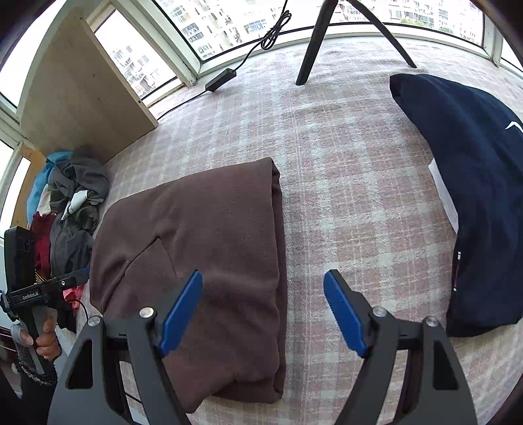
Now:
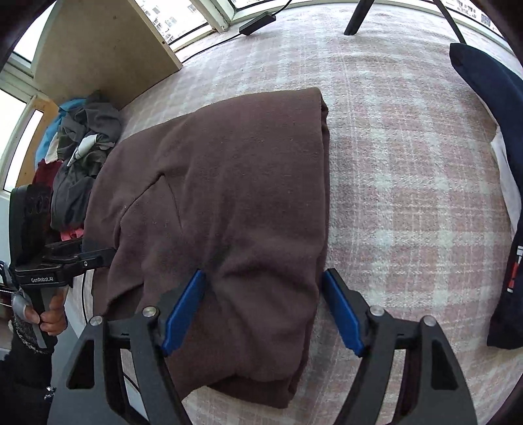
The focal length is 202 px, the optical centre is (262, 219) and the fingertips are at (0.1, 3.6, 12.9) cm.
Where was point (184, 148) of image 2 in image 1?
[172, 215]
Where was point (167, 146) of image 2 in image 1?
[158, 211]
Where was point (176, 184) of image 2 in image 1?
[168, 243]
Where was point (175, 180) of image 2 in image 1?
[167, 240]
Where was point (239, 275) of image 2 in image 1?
[221, 306]
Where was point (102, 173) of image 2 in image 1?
[101, 230]
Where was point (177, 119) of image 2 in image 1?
[162, 186]
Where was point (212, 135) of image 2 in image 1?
[193, 204]
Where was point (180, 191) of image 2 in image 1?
[171, 248]
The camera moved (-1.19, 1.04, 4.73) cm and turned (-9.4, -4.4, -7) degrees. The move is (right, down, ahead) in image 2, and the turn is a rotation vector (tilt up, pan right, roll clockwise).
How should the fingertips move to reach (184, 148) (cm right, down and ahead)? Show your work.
In image 1: (172, 215)
Lens distortion: too large to triangulate
Depth: about 14.0 cm
Right of the camera: about -6.0 cm
Down from the camera: about -5.5 cm
From the fingertips = (right, down, depth) - fingertips = (-6.0, -5.5, 14.0) - (0.1, 3.6, 12.9) = (-6.1, -9.1, 1.1) cm
Between the fingers? no
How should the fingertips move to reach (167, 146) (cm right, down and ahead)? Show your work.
In image 1: (158, 211)
Lens distortion: too large to triangulate
Depth: about 14.9 cm
Right of the camera: about -8.0 cm
Down from the camera: about -6.2 cm
From the fingertips = (right, down, depth) - fingertips = (-8.0, -6.2, 14.9) - (0.1, 3.6, 12.9) = (-8.1, -9.8, 2.0) cm
Between the fingers? no
